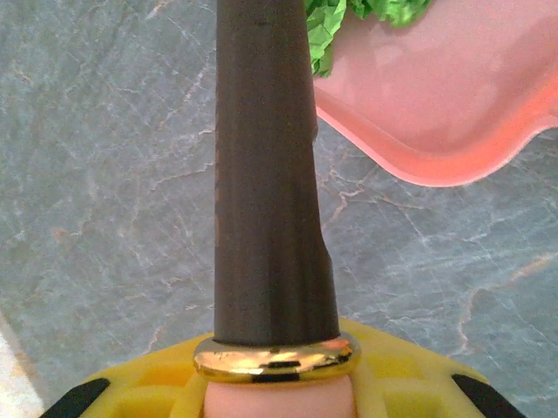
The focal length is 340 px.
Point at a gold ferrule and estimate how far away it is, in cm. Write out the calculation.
Pixel: (223, 363)
Edges: (194, 362), (359, 355)
Apparent size = √((359 − 194)² + (362 − 355)²) = 165 px
True size ≈ 2.9 cm
Depth = focal length × true size / apparent size = 340 × 2.9 / 165 = 6.0 cm
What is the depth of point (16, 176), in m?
0.32
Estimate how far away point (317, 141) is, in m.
0.20
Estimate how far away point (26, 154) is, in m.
0.30
